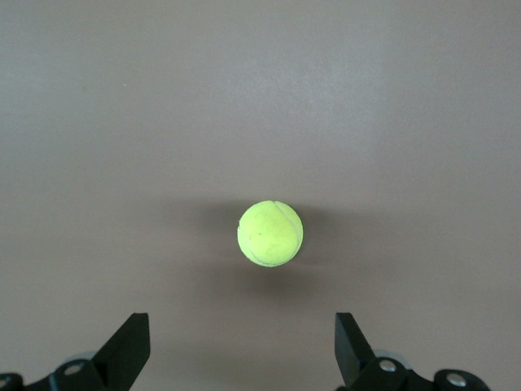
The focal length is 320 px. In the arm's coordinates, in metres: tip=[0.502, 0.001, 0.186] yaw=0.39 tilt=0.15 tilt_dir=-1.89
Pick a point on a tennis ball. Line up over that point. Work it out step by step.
Tennis ball: at (270, 232)
Going straight down, the gripper lands at: (265, 236)
Offset right in the image: about 0.005 m
Offset up in the image: about 0.003 m
Image right, in the arm's axes = (cos(yaw), sin(yaw)) = (cos(0.39), sin(0.39)) = (0.925, 0.380)
Image up, in the arm's axes = (-sin(yaw), cos(yaw)) = (-0.380, 0.925)
Move = offset right * image right + offset up * image up = 0.005 * (0.925, 0.380) + 0.003 * (-0.380, 0.925) = (0.003, 0.005) m
Target = tip + move = (0.502, 0.001) + (0.003, 0.005) = (0.505, 0.006) m
Distance to move = sqrt(0.003^2 + 0.005^2) = 0.006 m
Lined up already (within 0.02 m)? 0.006 < 0.02, so yes
